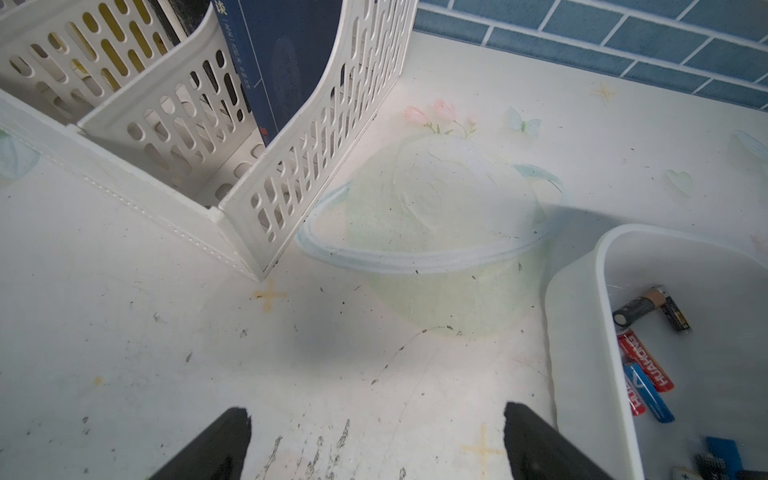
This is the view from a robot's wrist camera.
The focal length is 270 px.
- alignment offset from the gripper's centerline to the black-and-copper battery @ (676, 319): right by 26.0 centimetres and down by 6.4 centimetres
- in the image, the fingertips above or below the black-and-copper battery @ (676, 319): below
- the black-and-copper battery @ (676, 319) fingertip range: 29.3 centimetres
